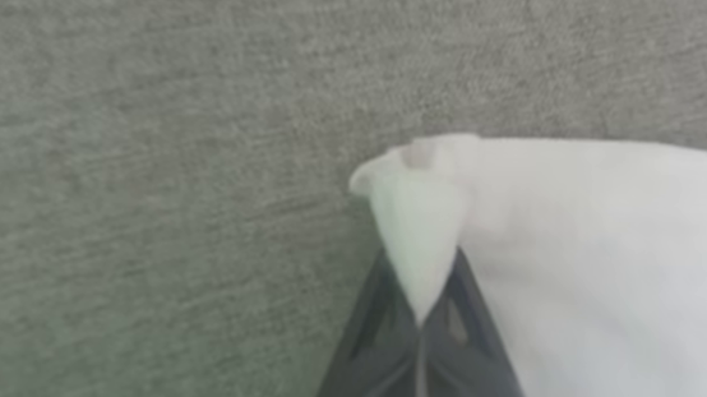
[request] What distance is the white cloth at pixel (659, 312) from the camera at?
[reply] The white cloth at pixel (659, 312) sits about 11.0cm away.
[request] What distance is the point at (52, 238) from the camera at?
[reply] The point at (52, 238) sits about 10.6cm away.
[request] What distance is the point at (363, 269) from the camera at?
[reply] The point at (363, 269) sits about 11.2cm away.
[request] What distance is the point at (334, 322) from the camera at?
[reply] The point at (334, 322) sits about 11.0cm away.
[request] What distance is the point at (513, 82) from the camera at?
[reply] The point at (513, 82) sits about 11.9cm away.
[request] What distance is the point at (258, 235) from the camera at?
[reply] The point at (258, 235) sits about 11.0cm away.
